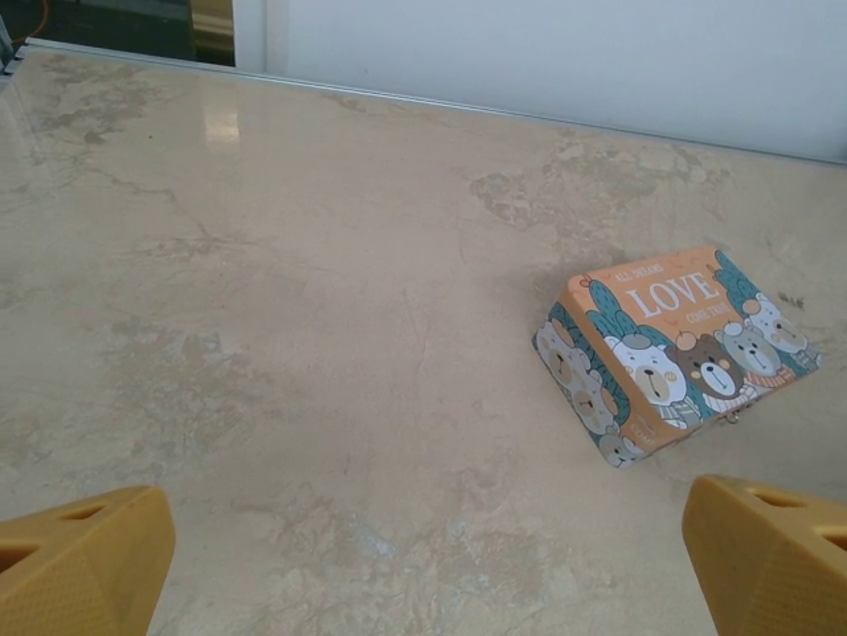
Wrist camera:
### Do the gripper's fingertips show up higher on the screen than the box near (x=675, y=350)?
no

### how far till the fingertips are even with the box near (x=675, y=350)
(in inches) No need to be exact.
around 10 in

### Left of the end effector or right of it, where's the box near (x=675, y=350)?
right

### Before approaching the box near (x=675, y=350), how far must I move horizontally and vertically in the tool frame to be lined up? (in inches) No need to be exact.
right by 7 in, down by 4 in

